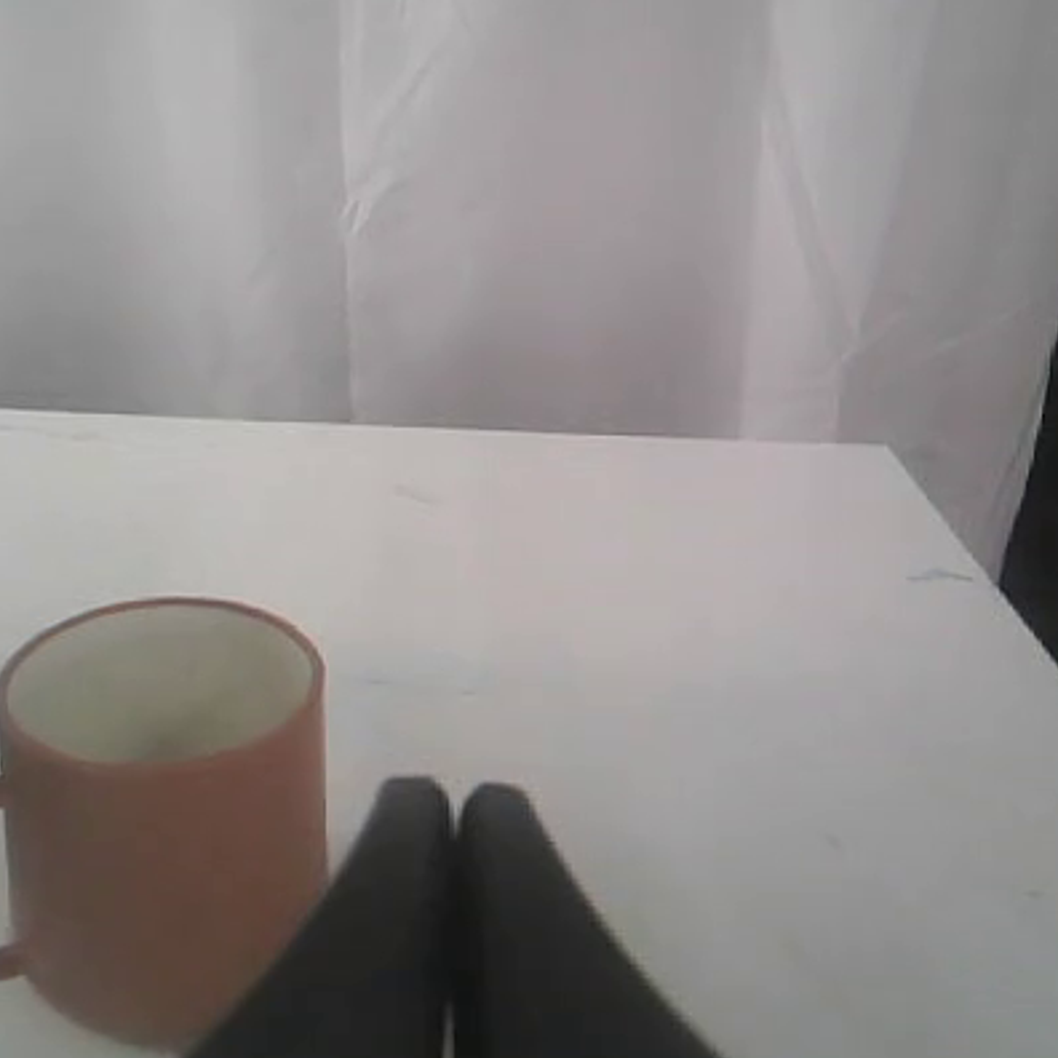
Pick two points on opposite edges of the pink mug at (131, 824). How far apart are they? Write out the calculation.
True size ≈ 11.3 cm
Edges: (21, 976), (282, 620)
Size in the image = sqrt((282 - 21)^2 + (976 - 620)^2) = 441 px
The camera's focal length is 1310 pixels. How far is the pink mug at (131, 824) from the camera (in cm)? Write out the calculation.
Distance from the camera = focal length * true size / size in the image = 1310 * 11.3 / 441 = 33.6 cm
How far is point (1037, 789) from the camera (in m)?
0.461
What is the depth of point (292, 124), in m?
0.752
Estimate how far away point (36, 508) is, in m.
0.624
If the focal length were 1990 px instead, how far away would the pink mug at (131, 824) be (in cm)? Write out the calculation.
Distance from the camera = focal length * true size / size in the image = 1990 * 11.3 / 441 = 51.0 cm
